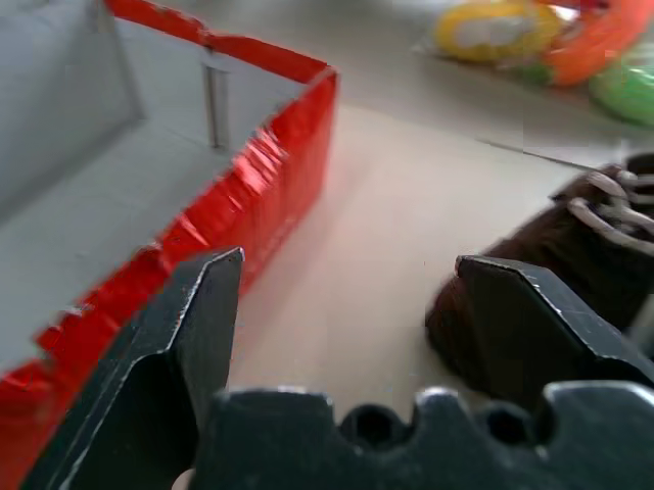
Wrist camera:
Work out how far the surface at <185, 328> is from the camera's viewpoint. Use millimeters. 62 millimeters
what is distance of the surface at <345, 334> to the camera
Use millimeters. 187 millimeters
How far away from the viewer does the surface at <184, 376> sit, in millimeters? 61 millimeters
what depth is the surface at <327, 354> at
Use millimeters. 180 millimeters
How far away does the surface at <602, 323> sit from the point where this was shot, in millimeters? 65 millimeters
